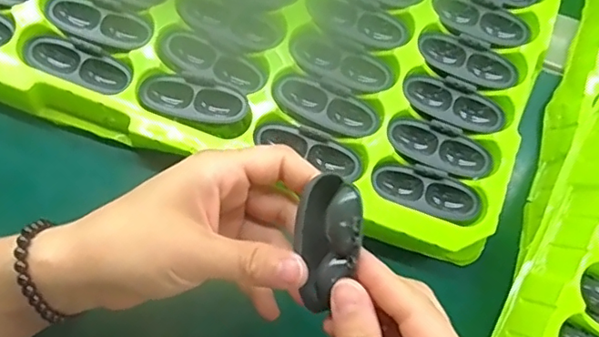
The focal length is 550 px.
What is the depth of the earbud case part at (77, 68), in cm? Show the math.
Endpoints: (25, 44), (128, 85)
Actual size ≈ 6.8 cm
Size in pixels = √((128 - 25)² + (85 - 44)²) = 111 px
Distance from the camera = focal length × actual size / size in pixels = 550 × 6.8 / 111 = 33.7 cm
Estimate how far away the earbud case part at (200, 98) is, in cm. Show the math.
Endpoints: (138, 89), (247, 114)
Actual size ≈ 6.8 cm
Size in pixels = √((247 - 138)² + (114 - 89)²) = 112 px
Distance from the camera = focal length × actual size / size in pixels = 550 × 6.8 / 112 = 33.4 cm
